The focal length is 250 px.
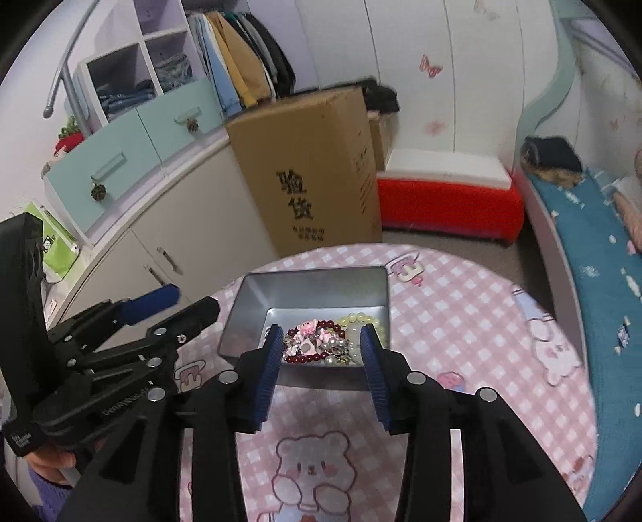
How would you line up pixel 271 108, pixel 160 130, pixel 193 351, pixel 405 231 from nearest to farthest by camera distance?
pixel 193 351 → pixel 160 130 → pixel 271 108 → pixel 405 231

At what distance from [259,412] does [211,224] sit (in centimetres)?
89.0

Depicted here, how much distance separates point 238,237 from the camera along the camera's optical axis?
98.6 centimetres

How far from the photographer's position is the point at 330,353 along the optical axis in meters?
0.228

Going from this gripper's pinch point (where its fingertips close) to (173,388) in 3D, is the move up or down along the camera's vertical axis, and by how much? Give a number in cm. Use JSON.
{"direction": "down", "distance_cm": 1.9}

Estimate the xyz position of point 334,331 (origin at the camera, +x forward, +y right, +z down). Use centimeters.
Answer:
(24.4, 1.2, 6.3)

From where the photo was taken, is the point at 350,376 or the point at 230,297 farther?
the point at 230,297

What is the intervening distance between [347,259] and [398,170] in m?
0.953

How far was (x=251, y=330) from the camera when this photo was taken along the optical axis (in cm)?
24.6

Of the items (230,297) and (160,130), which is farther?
(160,130)

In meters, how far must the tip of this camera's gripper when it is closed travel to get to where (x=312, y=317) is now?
0.146

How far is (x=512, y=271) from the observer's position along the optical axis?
38.70 inches

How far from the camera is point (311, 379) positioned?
19.7cm

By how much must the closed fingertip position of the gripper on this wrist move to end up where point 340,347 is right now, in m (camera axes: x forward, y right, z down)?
(0.102, 0.017, 0.039)

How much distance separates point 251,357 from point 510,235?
1.376m

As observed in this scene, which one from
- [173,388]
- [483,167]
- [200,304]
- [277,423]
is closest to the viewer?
[173,388]

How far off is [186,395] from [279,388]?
17.6 centimetres

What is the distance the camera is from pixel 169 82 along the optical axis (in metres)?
0.612

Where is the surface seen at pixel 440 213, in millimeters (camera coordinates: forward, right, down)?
(1112, 584, -274)

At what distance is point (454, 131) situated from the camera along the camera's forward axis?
1.067 m

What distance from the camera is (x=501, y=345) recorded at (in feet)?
0.641

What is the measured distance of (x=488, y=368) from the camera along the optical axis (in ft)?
0.609

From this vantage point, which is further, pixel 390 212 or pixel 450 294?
pixel 390 212

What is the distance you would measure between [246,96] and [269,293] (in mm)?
933

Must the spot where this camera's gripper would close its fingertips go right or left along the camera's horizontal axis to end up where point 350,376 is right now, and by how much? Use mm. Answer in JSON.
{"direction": "right", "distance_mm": 21}

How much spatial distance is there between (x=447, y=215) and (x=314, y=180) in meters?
0.705

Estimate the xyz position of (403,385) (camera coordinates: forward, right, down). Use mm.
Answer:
(73, 27, 39)
